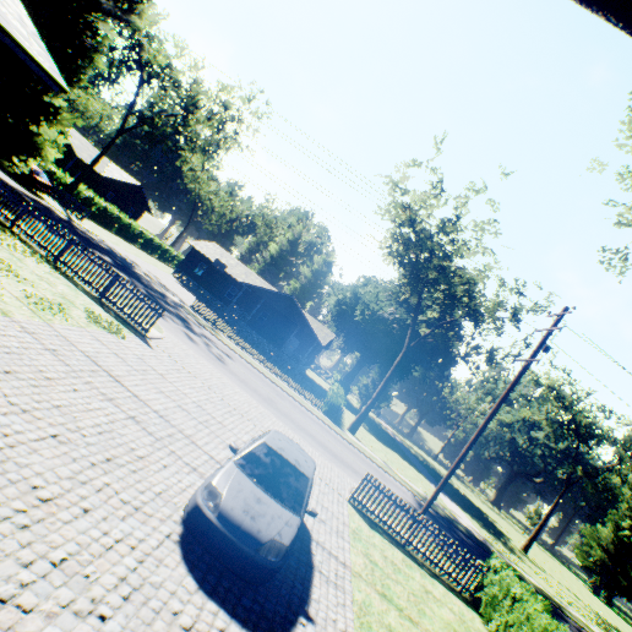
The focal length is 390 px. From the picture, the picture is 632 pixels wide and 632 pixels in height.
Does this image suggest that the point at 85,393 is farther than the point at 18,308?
No

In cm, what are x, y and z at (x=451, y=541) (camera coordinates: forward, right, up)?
(1415, 497, -827)

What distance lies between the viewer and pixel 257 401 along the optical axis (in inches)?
752

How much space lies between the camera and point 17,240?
15.7 m

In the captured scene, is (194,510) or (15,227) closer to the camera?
(194,510)

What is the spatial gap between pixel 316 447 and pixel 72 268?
43.0 ft

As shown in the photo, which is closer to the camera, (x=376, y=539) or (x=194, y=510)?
(x=194, y=510)

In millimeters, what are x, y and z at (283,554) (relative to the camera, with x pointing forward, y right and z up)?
(6518, -525, -3944)

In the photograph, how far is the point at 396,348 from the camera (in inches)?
2051

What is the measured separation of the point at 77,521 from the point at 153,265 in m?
42.9

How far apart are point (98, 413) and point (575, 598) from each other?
47.1 meters

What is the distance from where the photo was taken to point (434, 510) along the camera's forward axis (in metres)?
25.8

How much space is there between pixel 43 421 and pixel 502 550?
35.5 metres

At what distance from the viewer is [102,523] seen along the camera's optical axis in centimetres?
564

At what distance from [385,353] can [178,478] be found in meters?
47.6

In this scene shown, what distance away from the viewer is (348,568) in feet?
31.3

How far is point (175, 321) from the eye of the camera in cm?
2319

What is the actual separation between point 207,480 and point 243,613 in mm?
2041

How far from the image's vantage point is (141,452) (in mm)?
7992

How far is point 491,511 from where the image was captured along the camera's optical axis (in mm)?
65677

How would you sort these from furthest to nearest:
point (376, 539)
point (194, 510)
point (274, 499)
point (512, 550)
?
point (512, 550) > point (376, 539) > point (274, 499) > point (194, 510)

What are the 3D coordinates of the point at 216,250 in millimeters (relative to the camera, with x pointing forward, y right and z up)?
(52710, -13174, 8673)

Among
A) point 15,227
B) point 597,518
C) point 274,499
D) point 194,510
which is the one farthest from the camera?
point 597,518
